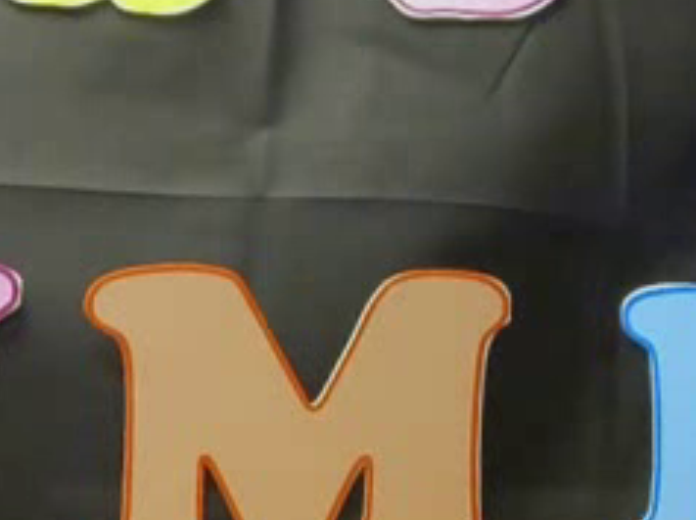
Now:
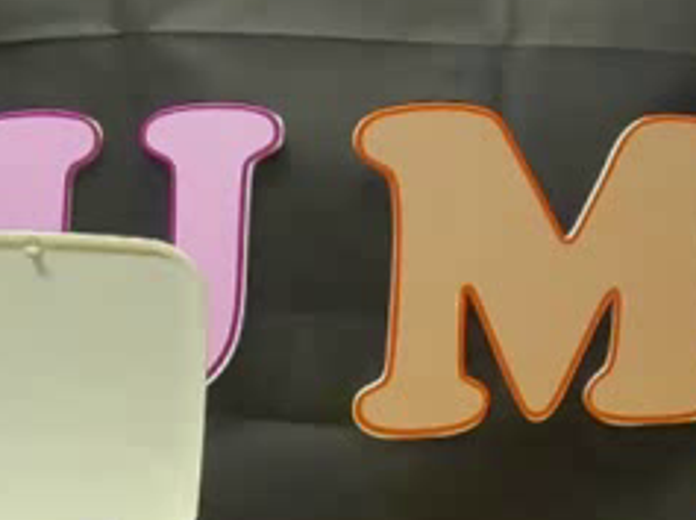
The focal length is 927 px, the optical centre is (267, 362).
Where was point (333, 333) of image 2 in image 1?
[70, 501]
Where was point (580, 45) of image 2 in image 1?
[339, 195]
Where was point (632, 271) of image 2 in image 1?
[385, 437]
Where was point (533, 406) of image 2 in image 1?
out of view
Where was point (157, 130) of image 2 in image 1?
out of view
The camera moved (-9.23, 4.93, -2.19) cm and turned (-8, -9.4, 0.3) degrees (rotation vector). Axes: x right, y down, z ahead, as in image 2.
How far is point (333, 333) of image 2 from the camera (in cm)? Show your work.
In image 1: (70, 501)
Lens distortion: too large to triangulate
Depth ≈ 75.0 cm
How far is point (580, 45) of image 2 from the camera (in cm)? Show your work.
In image 1: (339, 195)
Lens distortion: too large to triangulate
Depth ≈ 71.5 cm
